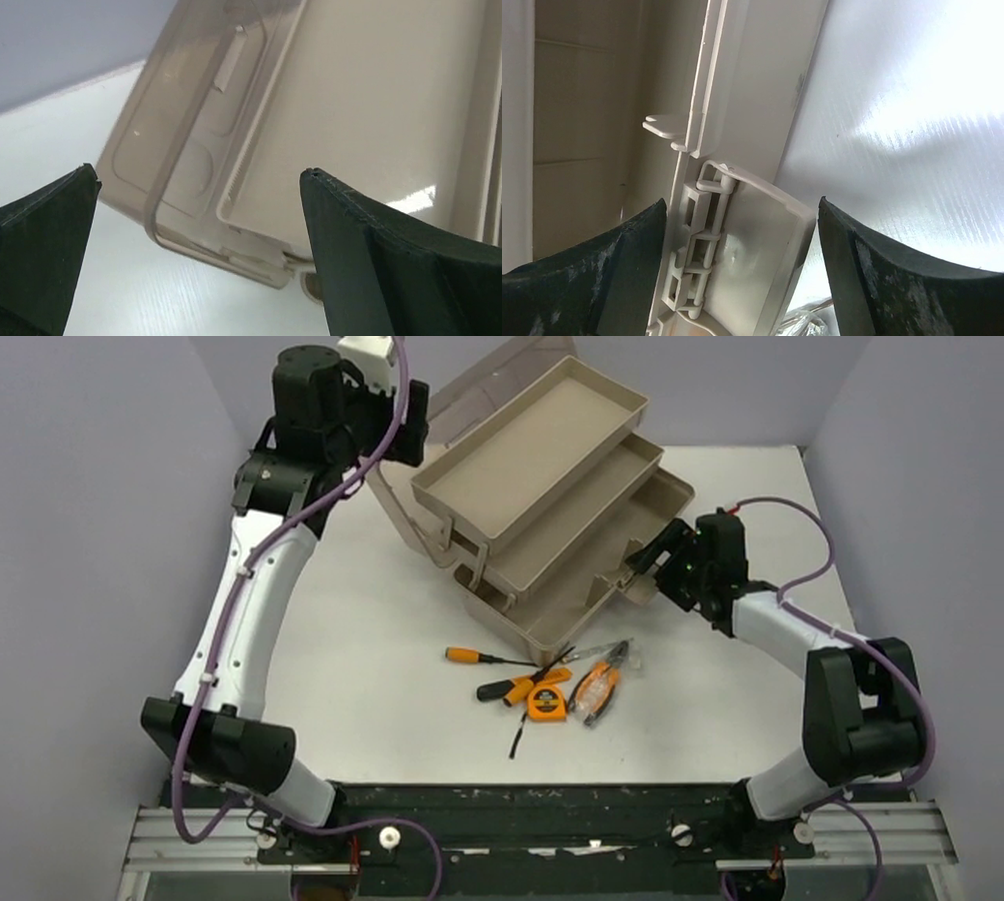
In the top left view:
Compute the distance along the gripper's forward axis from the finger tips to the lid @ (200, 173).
About 106 millimetres

